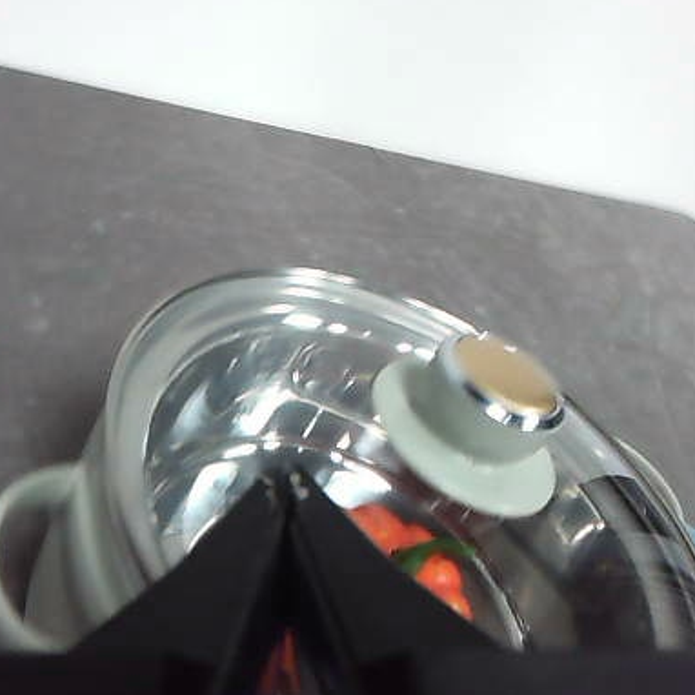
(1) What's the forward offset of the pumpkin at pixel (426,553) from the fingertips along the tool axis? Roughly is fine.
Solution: 18 cm ahead.
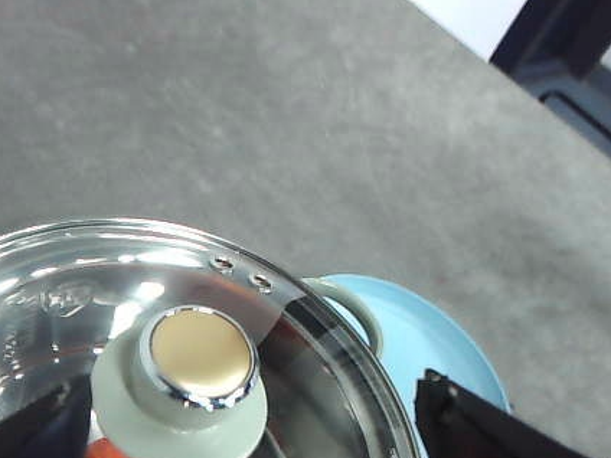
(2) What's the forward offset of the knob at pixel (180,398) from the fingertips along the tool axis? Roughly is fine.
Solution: 8 cm ahead.
